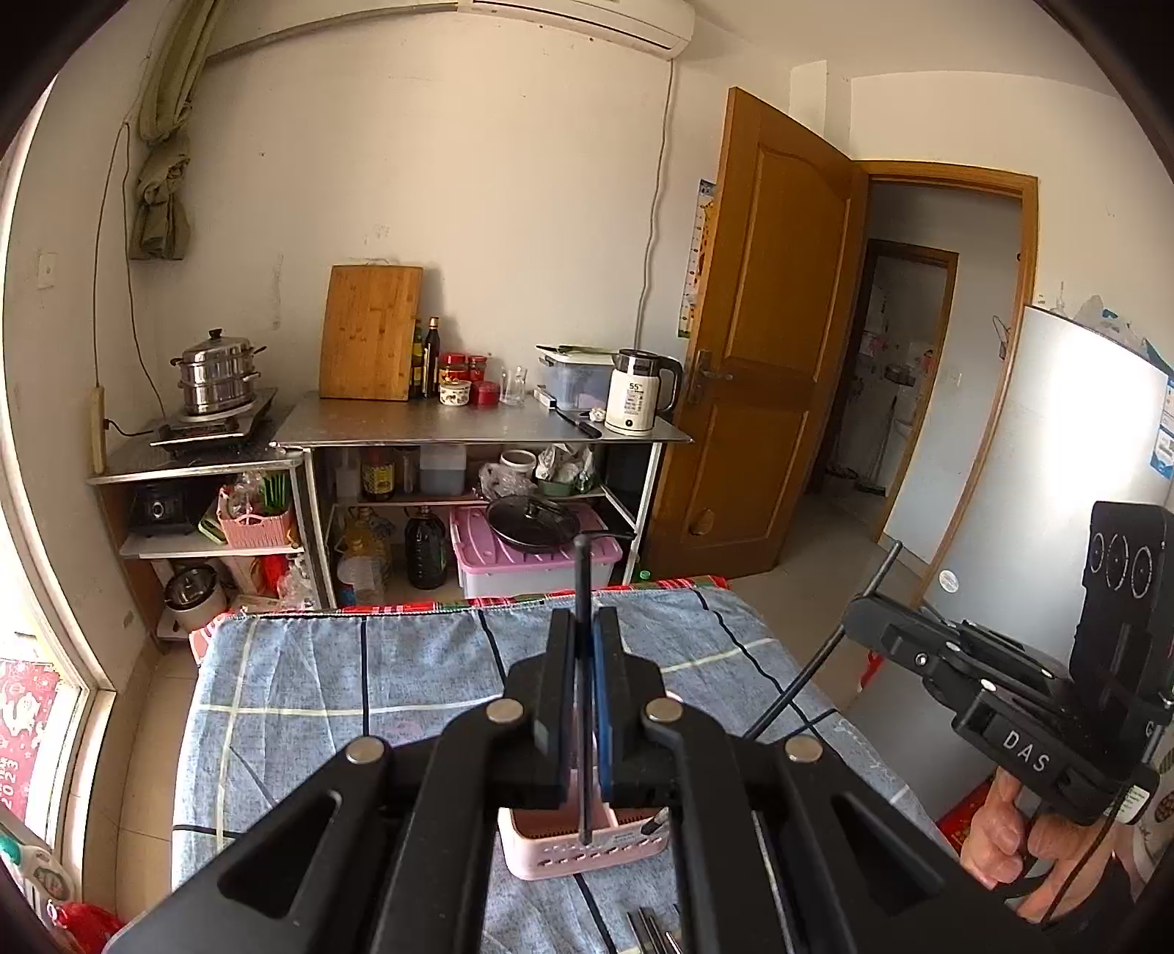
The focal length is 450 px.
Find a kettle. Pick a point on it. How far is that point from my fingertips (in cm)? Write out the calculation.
Where the fingertips would meet: at (579, 622), depth ~ 13.1 cm
Kettle: at (633, 392), depth ~ 124.9 cm
Ahead = object depth - fingertip depth = 124.9 - 13.1 = 111.8 cm
Right of the fingertips ~ 15.0 cm
Down from the fingertips ~ -35.4 cm
Distance = sqrt(ahead**2 + right**2 + down**2) = sqrt(111.8**2 + 15.0**2 + (-35.4)**2) = 118.2 cm
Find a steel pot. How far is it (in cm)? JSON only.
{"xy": [218, 376], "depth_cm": 87.8}
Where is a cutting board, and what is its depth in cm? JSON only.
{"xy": [373, 303], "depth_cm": 121.2}
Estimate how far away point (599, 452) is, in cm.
168.9
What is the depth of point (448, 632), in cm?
53.7
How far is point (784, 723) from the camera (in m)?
0.466
